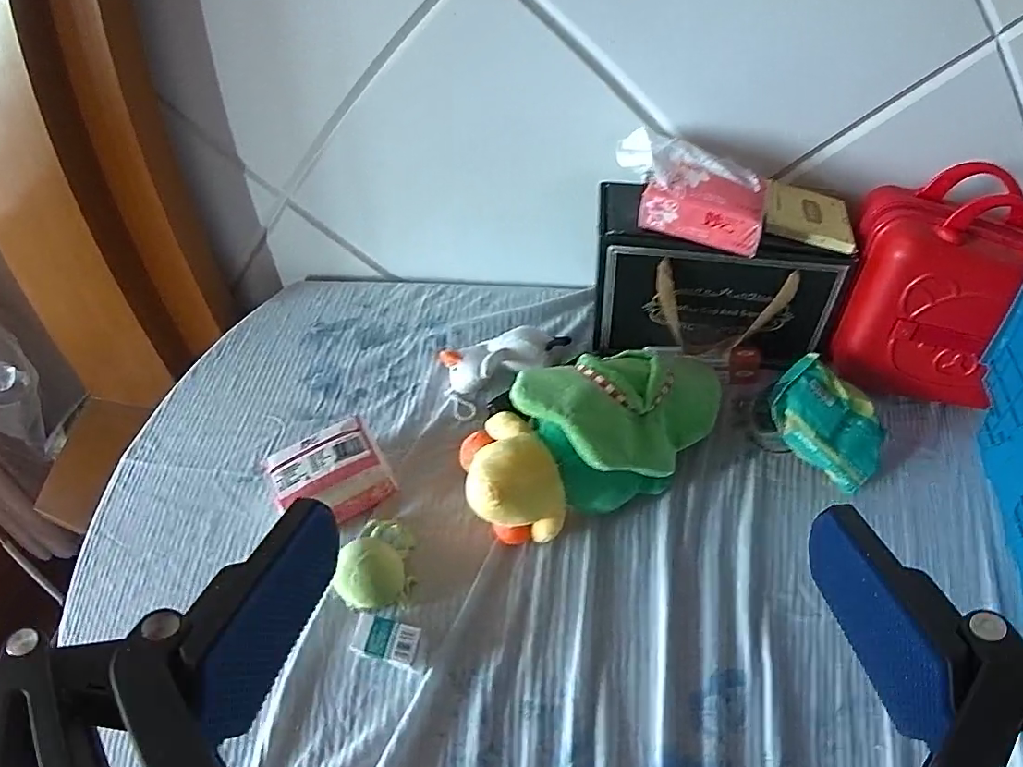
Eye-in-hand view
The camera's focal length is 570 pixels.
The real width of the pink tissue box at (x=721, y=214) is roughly 6.8 cm.
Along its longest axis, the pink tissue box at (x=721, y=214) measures 11.9 cm.
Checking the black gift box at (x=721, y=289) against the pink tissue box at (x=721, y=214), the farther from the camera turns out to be the black gift box.
